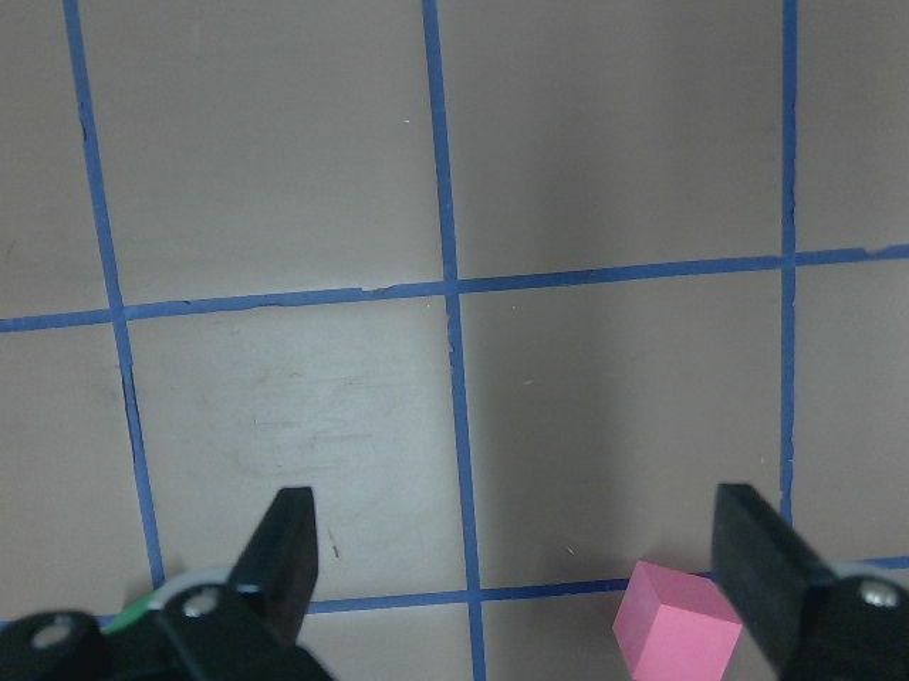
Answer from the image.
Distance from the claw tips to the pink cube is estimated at 35.2 cm.
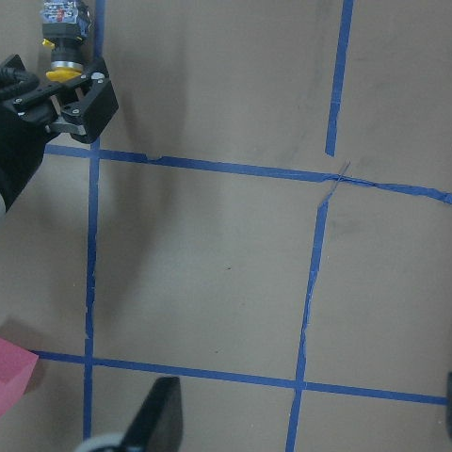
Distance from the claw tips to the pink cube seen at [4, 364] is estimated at 44.1 cm.
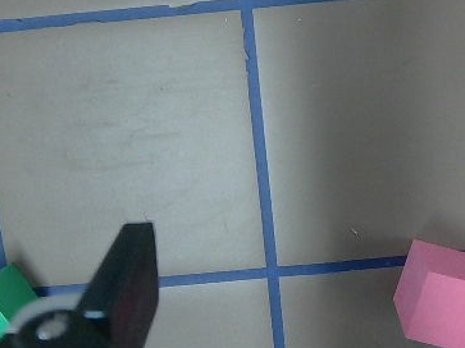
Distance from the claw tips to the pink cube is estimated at 35.0 cm.
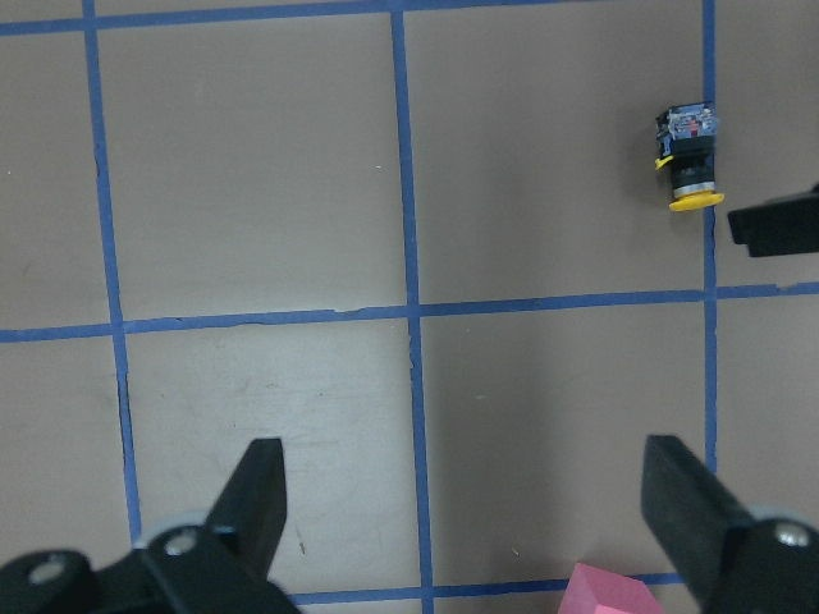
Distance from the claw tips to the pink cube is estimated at 37.4 cm.
